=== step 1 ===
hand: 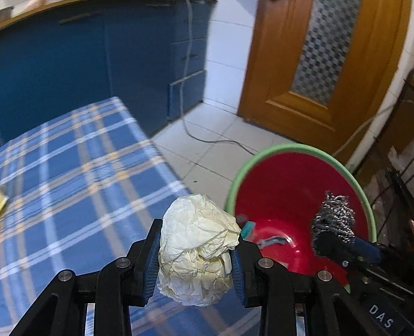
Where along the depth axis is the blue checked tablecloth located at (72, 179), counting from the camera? 0.207 m
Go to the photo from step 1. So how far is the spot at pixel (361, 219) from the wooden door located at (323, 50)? 0.986 m
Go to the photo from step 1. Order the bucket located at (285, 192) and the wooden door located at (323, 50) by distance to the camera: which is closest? The bucket
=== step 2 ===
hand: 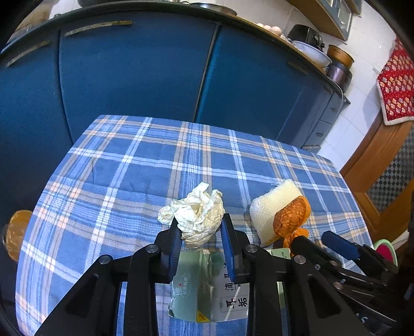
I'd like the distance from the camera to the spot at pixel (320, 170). 0.278 m
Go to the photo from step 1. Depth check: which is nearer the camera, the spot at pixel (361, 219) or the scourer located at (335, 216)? The scourer located at (335, 216)
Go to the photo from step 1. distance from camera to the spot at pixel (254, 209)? 0.420 m
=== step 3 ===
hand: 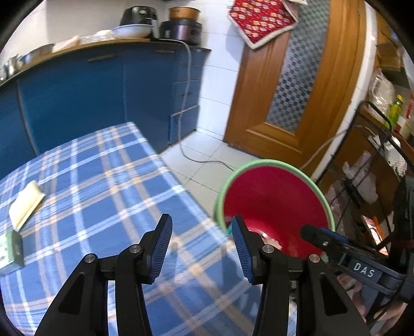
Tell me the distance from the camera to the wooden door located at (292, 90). 0.870 m
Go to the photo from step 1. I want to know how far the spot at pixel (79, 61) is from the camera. 0.487 m
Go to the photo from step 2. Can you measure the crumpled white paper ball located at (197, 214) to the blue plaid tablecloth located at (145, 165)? 0.116 m
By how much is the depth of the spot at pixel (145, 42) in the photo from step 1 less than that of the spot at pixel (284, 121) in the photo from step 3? 0.340 m
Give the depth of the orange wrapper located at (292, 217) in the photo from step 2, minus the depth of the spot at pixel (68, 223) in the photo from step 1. -0.053 m
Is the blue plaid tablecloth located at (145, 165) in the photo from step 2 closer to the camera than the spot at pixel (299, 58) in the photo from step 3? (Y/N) Y
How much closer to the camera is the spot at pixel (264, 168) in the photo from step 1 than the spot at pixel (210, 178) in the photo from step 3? 0.756 m
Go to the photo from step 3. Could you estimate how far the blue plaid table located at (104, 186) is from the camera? 0.212 m
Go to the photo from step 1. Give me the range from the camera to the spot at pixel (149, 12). 0.611 m
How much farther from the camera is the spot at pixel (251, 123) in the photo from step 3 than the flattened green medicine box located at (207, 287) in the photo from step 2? 1.063 m
